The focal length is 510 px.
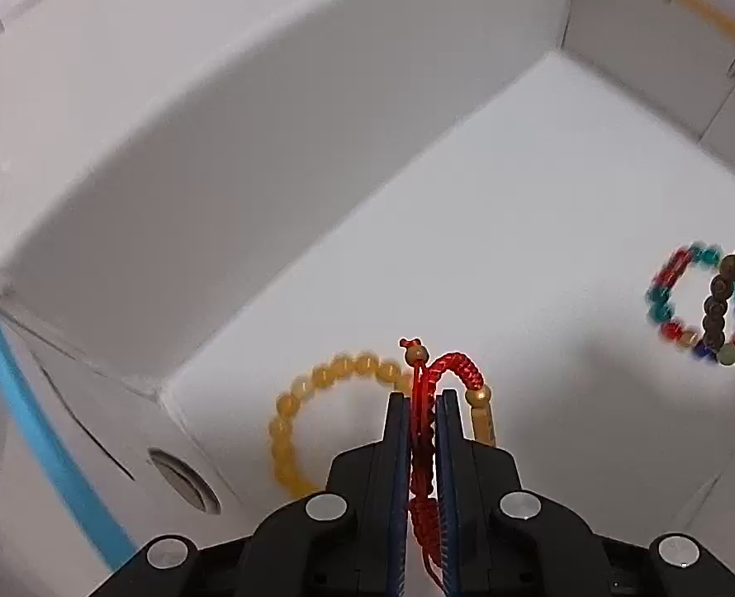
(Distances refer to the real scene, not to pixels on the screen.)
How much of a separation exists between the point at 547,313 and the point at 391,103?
120mm

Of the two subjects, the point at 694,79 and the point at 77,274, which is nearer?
the point at 77,274

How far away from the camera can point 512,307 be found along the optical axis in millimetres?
227

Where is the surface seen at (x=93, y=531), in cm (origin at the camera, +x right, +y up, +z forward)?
(-6.0, -4.9, 9.0)

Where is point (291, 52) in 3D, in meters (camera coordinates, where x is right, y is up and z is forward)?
(-0.027, 0.082, 0.155)

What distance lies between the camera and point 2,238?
121mm

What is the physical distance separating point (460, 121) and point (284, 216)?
12.3 cm

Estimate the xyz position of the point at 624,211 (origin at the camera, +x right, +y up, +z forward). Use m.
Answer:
(0.136, 0.046, 0.243)

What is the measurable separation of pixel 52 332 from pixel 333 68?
5.41 inches

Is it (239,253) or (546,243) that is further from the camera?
(546,243)

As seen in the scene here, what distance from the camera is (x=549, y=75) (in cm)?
28.7

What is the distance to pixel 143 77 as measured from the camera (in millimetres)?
308

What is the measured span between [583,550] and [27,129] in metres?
0.371

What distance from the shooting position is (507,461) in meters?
0.093

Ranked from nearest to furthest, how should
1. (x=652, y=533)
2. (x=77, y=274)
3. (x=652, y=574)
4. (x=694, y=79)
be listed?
(x=652, y=574) → (x=77, y=274) → (x=652, y=533) → (x=694, y=79)

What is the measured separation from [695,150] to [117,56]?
388 mm

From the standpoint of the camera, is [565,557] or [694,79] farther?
[694,79]

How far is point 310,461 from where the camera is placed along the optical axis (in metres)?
0.204

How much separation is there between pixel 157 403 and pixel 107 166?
125mm

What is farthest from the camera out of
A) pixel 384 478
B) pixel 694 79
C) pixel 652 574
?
pixel 694 79

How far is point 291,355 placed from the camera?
0.226 metres

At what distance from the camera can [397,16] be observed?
0.585ft

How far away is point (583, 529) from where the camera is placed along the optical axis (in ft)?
0.228
